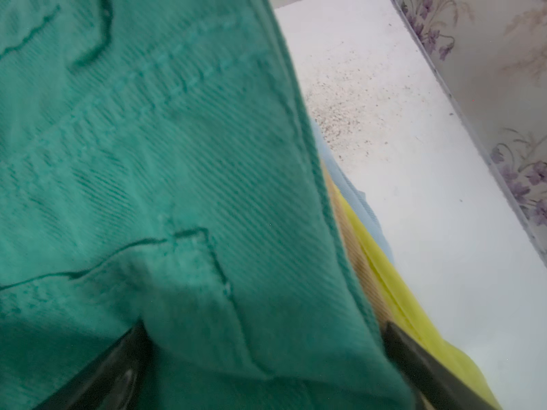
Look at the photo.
Q: Depth estimate for the spot at pixel (394, 231), please. In centimeters, please. A rough figure will do.
A: 22 cm
Q: From where this photo was taken, how far away is the spot at pixel (423, 293)? In centimeters, please. A rough figure will do.
A: 20 cm
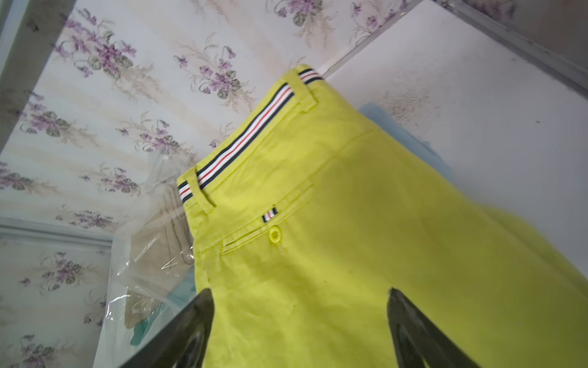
Q: Depth estimate for the spot at pixel (292, 211), please. In centimeters, please. A rough figure will do.
A: 20 cm
Q: From where this photo was taken, how far away is the spot at pixel (379, 157)? In centimeters, please. A rough figure will do.
A: 17 cm
